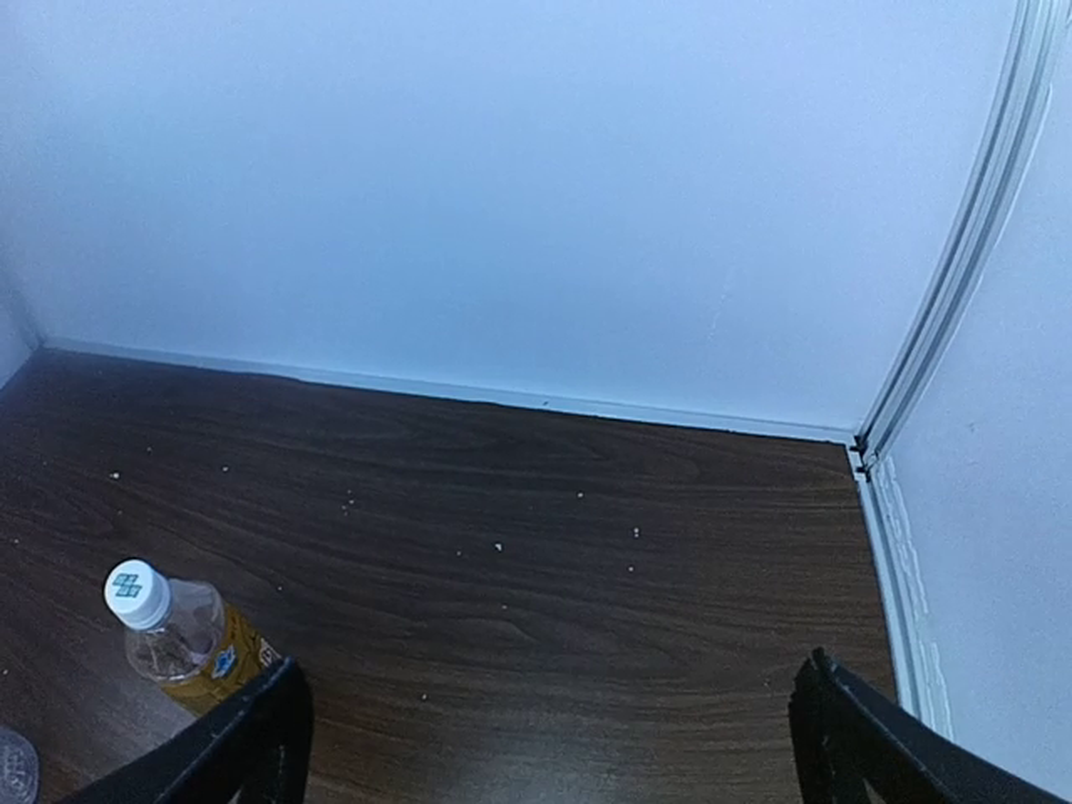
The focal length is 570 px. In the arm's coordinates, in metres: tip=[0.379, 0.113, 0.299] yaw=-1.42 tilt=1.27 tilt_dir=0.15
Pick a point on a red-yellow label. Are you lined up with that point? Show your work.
Red-yellow label: pixel (243, 654)
Going straight down, the gripper lands: below the picture
Gap right in the picture ≈ -0.165 m
Gap up in the picture ≈ 0.071 m
Picture right, in the arm's axes = (cos(yaw), sin(yaw)) = (cos(-1.42), sin(-1.42)) = (0.150, -0.989)
Picture up, in the arm's axes = (-sin(yaw), cos(yaw)) = (0.989, 0.150)
Move = gap right × picture right + gap up × picture up = -0.165 × (0.150, -0.989) + 0.071 × (0.989, 0.150) = (0.045, 0.174) m
Goal = tip + move = (0.379, 0.113) + (0.045, 0.174) = (0.424, 0.287) m
Length of the move = √(0.045² + 0.174²) = 0.180 m
Lined up (within 0.02 m)? 0.180 ≥ 0.02, so no
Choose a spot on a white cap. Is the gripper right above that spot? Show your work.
White cap: pixel (136, 590)
Going straight down, the gripper lands: below the picture
Gap right in the picture ≈ -0.187 m
Gap up in the picture ≈ 0.062 m
Picture right, in the arm's axes = (cos(yaw), sin(yaw)) = (cos(-1.42), sin(-1.42)) = (0.150, -0.989)
Picture up, in the arm's axes = (-sin(yaw), cos(yaw)) = (0.989, 0.150)
Move = gap right × picture right + gap up × picture up = -0.187 × (0.150, -0.989) + 0.062 × (0.989, 0.150) = (0.033, 0.194) m
Goal = tip + move = (0.379, 0.113) + (0.033, 0.194) = (0.412, 0.307) m
Length of the move = √(0.033² + 0.194²) = 0.197 m
Lined up (within 0.02 m)? 0.197 ≥ 0.02, so no
